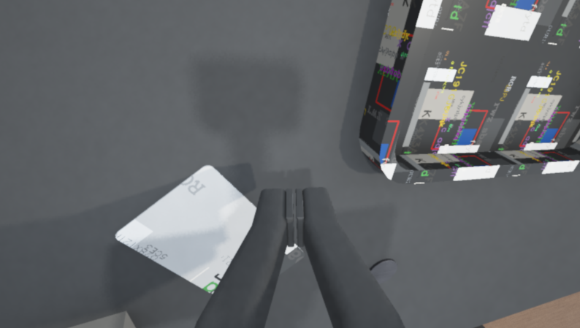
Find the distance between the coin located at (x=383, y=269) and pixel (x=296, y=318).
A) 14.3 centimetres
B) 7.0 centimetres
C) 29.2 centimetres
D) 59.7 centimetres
B
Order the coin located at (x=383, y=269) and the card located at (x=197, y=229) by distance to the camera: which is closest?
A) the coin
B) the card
B
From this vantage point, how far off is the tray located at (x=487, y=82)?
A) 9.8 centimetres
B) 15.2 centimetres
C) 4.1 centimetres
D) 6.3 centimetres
B
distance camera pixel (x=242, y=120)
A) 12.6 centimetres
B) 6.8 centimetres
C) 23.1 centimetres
A
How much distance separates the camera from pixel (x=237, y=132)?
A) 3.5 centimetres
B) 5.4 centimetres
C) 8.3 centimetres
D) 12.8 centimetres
D
